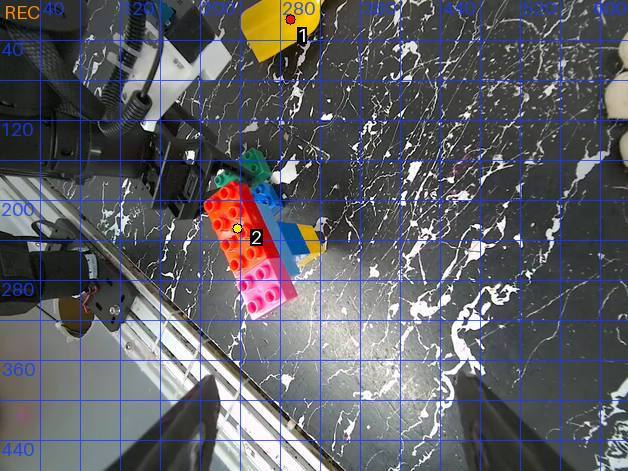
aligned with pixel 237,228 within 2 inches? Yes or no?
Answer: No.
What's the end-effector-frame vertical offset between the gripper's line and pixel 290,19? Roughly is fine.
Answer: Up by 6 inches.
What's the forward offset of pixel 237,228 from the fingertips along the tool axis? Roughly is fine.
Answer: Approximately 5 inches.
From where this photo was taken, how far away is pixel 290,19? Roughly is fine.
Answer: Approximately 12 inches.
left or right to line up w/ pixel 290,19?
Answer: Left.
